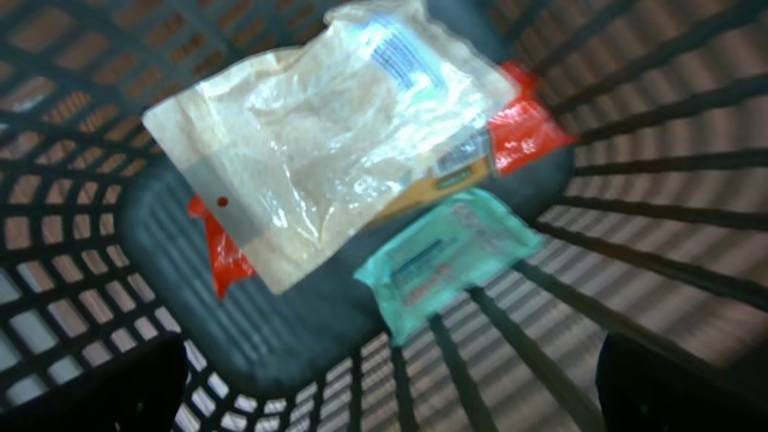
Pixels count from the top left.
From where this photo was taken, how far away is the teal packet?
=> 30.4 centimetres
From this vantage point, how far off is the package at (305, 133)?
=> 27.6 centimetres
